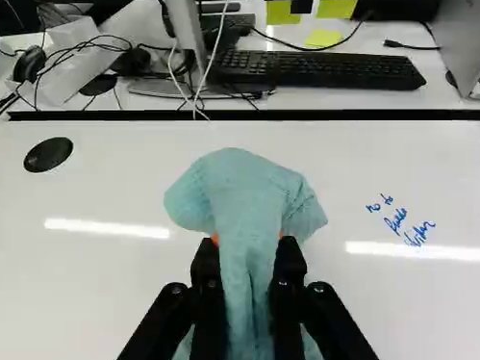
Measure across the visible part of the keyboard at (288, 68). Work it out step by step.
True size ≈ 40.7 cm
Opposite edges: (217, 66), (420, 73)
Apparent size = sqrt((420 - 217)^2 + (73 - 66)^2) = 203 px
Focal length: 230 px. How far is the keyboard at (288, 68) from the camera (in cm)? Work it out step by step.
Distance from the camera = focal length * true size / apparent size = 230 * 40.7 / 203 = 46.1 cm
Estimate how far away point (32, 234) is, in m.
0.329
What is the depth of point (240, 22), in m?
0.642
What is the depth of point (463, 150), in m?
0.374
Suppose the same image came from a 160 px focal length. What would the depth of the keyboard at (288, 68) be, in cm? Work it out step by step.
Distance from the camera = focal length * true size / apparent size = 160 * 40.7 / 203 = 32.1 cm
